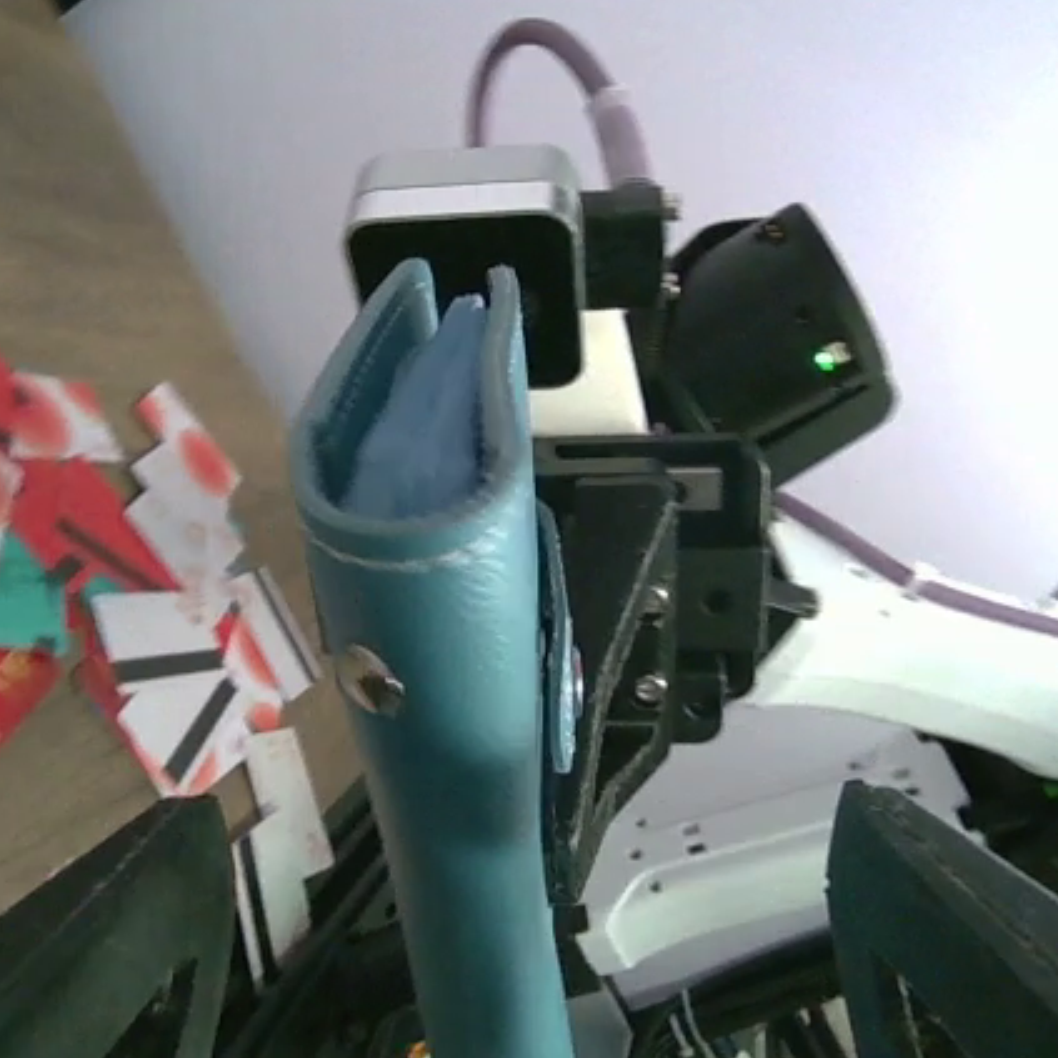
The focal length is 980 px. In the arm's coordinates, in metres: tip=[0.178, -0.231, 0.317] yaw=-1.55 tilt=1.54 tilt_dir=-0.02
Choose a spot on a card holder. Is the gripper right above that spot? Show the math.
Card holder: at (418, 544)
Spot straight below the gripper: (489, 866)
Error right in the picture ~ -0.036 m
Error up in the picture ~ -0.003 m
Picture right, in the arm's axes = (cos(yaw), sin(yaw)) = (cos(-1.55), sin(-1.55)) = (0.021, -1.000)
Picture up, in the arm's axes = (-sin(yaw), cos(yaw)) = (1.000, 0.021)
Move = error right * picture right + error up * picture up = -0.036 * (0.021, -1.000) + (-0.003) * (1.000, 0.021) = (-0.004, 0.036) m
Target = tip + move = (0.178, -0.231) + (-0.004, 0.036) = (0.174, -0.195) m
Distance to move = sqrt((-0.004)**2 + 0.036**2) = 0.036 m
Lined up (within 0.02 m)? 0.036 >= 0.02, so no
